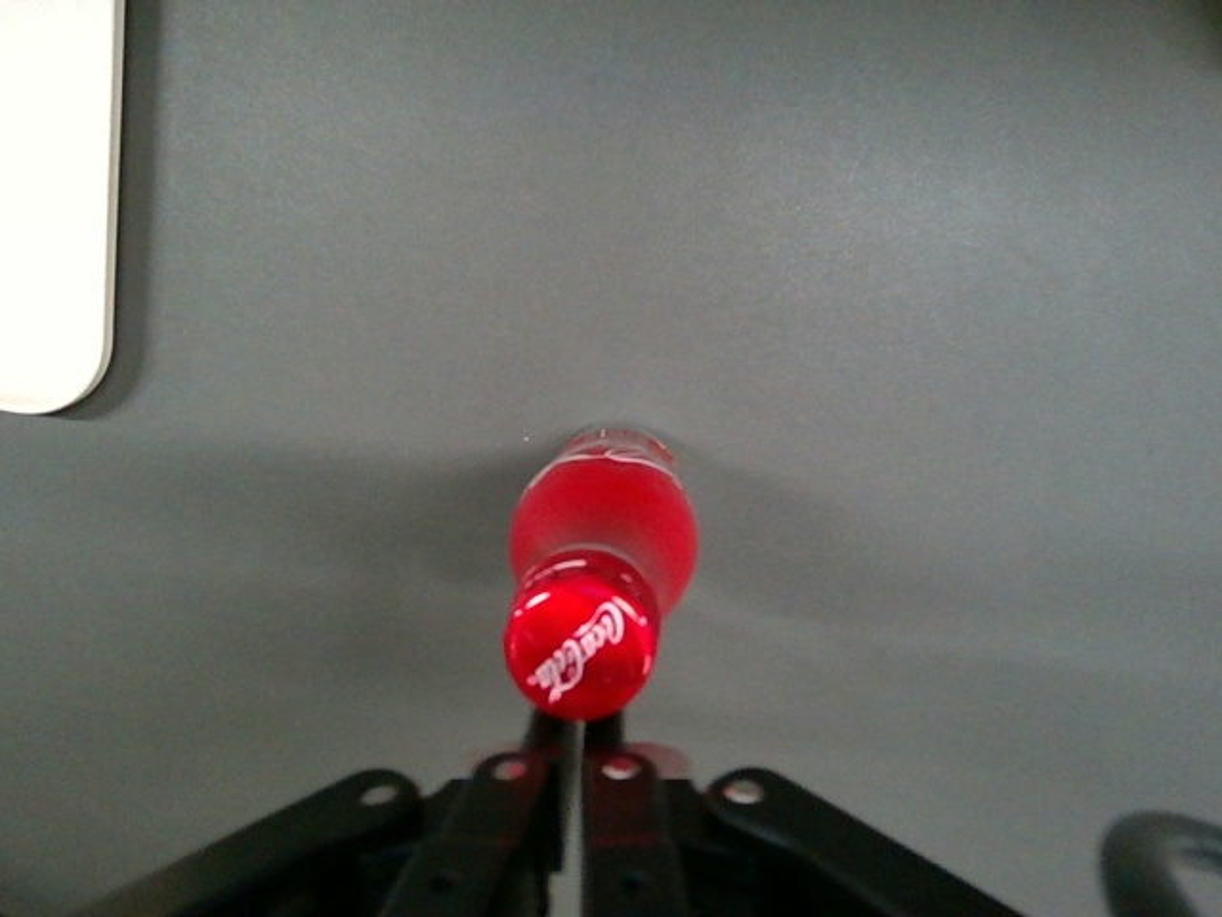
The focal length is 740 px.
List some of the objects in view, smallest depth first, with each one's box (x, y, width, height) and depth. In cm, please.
- red Coca-Cola bottle: [504, 428, 193, 292]; 15.8 cm
- white rectangular object: [0, 0, 124, 415]; 28.3 cm

